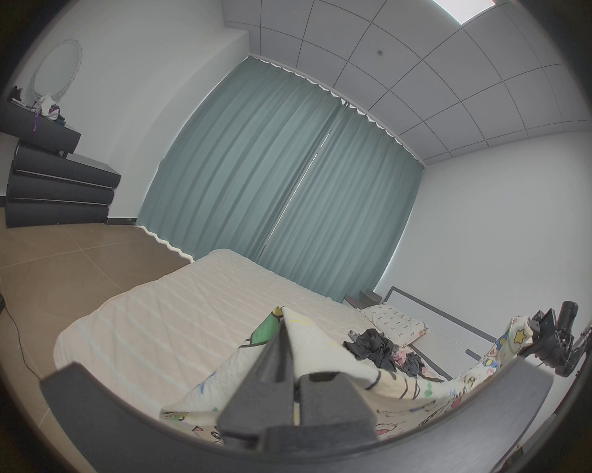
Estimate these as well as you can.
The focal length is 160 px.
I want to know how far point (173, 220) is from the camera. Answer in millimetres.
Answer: Roughly 1621 millimetres from the viewpoint.
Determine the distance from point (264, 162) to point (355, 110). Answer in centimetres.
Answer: Roughly 156.9 centimetres.
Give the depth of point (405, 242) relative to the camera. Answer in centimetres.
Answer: It's 198.2 centimetres away.
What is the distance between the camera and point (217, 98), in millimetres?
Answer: Around 1543 millimetres.
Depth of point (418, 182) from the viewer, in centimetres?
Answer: 212.2 centimetres from the camera.
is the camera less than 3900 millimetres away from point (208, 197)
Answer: yes
